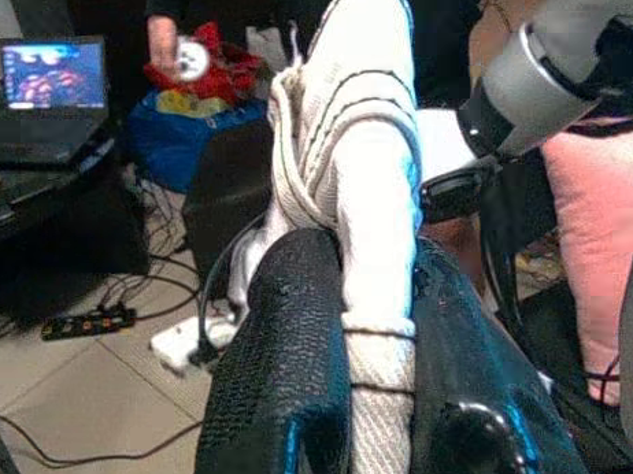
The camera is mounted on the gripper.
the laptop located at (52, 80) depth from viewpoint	53.1 inches
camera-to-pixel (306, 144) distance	3.7 inches
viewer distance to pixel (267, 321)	2.6 inches
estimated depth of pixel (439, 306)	2.9 inches
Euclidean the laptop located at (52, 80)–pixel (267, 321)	58.8 inches
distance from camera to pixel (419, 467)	2.6 inches
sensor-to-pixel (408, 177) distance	3.2 inches
